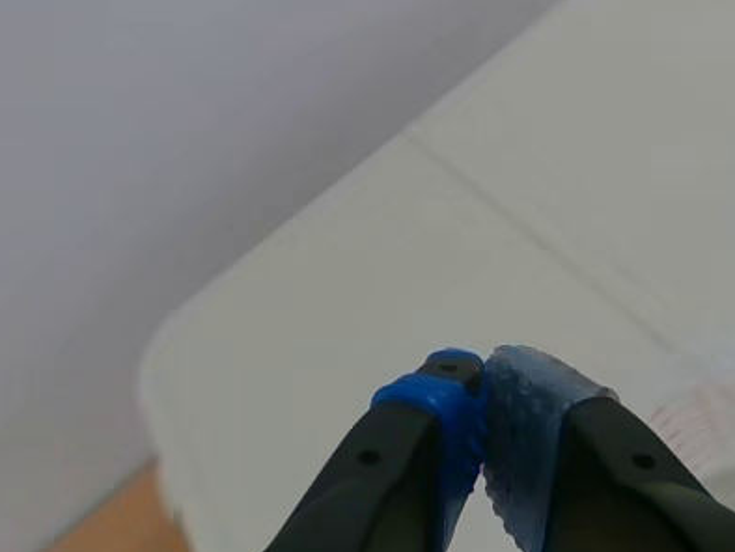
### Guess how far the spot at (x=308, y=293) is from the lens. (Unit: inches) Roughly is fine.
20 inches

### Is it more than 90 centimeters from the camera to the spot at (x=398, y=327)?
No

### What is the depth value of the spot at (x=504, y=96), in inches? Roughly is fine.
21 inches

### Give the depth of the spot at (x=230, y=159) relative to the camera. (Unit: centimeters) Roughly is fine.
67 centimeters

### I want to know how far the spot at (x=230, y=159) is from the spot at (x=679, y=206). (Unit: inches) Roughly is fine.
16 inches

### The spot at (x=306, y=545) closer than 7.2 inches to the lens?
Yes

